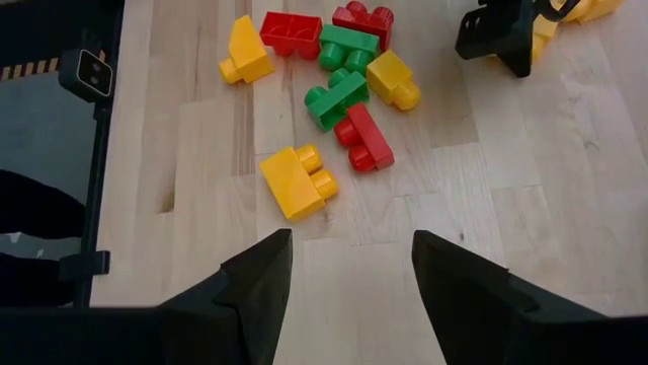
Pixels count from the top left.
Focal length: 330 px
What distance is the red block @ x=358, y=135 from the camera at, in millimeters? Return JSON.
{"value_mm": 322}
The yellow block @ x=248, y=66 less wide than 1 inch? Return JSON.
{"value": false}
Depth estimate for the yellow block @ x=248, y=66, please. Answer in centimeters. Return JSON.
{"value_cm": 36.2}
